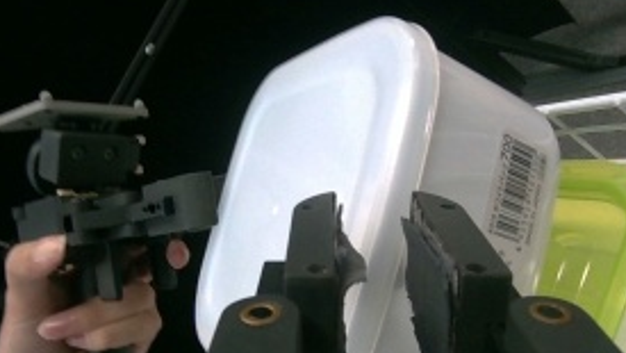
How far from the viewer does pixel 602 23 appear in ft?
4.722

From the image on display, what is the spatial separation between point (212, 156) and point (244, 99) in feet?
0.510

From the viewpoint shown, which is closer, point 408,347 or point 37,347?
point 408,347

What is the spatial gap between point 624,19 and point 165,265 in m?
1.551

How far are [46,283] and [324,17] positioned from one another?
3.703ft

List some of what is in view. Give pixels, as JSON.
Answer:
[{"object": "green container", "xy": [590, 231]}, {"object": "tub", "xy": [326, 128]}]

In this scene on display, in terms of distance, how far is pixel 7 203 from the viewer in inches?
40.05

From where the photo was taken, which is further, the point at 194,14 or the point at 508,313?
the point at 194,14

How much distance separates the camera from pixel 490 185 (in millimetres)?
135

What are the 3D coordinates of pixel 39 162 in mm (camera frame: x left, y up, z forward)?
(150, 7, 278)

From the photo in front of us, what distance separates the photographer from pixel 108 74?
3.561ft

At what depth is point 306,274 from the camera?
76 millimetres

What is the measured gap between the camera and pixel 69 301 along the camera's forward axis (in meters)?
0.264

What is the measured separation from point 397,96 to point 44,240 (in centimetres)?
19.6

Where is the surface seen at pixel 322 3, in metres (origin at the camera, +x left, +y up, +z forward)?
(-0.024, 0.430, 1.263)

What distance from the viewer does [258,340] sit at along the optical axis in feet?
0.208

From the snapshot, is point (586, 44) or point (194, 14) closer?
point (194, 14)

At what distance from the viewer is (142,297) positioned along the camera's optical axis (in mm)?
266
